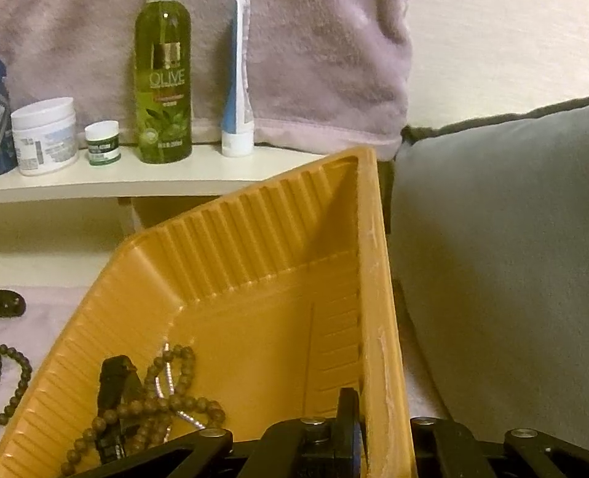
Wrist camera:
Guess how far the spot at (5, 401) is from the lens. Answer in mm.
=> 260 mm
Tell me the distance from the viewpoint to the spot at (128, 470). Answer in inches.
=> 3 in
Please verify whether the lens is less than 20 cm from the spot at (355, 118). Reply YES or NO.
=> NO
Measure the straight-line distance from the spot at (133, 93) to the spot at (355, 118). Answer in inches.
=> 8 in
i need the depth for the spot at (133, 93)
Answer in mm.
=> 383 mm
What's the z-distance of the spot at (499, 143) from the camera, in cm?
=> 26 cm
